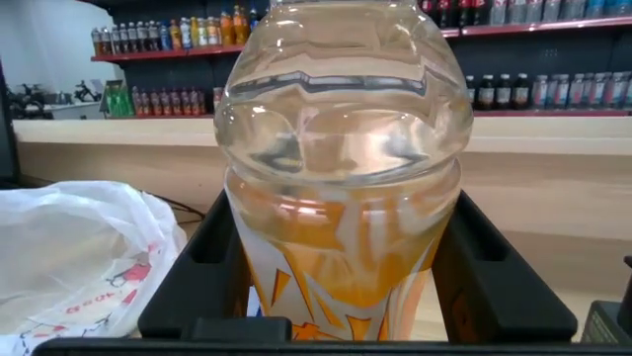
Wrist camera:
Input: quick check: the spot at [574, 217] or the spot at [499, 51] closer to cam?
Output: The nearer one is the spot at [574, 217].
Input: 1 metre — is the spot at [549, 82] closer than that to the camera?
Output: No.
Input: Would you say the spot at [163, 23] is behind the spot at [216, 184], depth-wise, from the camera's view?
Output: Yes.
Input: Checking: how far is the spot at [559, 223] from my camera right now in m?
Output: Roughly 0.47 metres.
Input: Distance of the spot at [175, 28] from the lens in m?
Output: Around 2.11 metres.
Input: How far is the spot at [163, 23] to the spot at [216, 184] in m?
Output: Roughly 2.01 metres in a straight line.
